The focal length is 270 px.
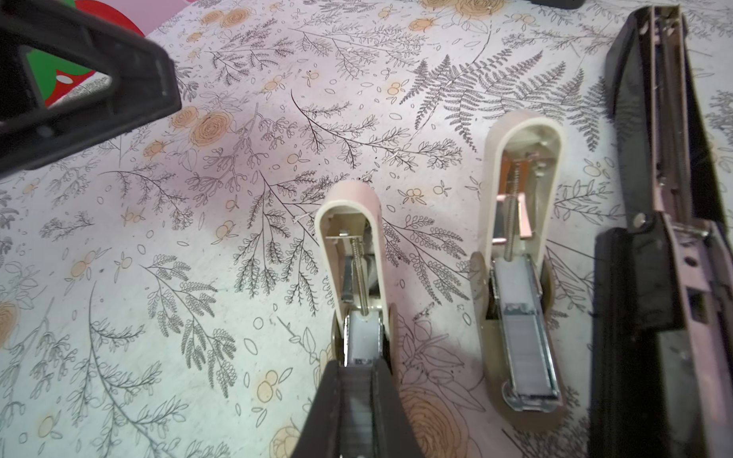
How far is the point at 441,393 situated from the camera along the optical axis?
0.395ft

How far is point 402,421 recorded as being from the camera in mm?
68

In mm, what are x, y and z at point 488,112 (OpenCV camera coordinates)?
(83, -76, 185)

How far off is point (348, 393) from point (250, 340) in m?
0.09

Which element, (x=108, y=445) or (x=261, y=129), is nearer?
(x=108, y=445)

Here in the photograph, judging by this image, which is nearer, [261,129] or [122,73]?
[122,73]

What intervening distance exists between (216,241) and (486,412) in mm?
176

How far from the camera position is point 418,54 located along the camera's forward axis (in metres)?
0.23

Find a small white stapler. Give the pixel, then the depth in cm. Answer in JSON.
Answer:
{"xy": [350, 244], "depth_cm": 9.7}

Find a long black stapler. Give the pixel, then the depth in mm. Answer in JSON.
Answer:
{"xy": [661, 179], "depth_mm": 118}

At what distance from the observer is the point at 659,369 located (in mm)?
98

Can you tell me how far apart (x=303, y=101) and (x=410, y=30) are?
11.7 cm

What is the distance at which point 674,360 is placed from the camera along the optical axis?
0.304 feet

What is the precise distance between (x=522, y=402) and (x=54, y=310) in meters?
0.28

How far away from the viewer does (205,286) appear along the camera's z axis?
0.16 m

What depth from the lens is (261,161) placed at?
20.3cm

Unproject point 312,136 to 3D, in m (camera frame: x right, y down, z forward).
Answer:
(-0.042, -0.068, 0.205)

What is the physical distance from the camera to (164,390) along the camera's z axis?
0.14m

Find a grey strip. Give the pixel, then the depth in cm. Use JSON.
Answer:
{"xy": [525, 343], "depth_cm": 10.9}
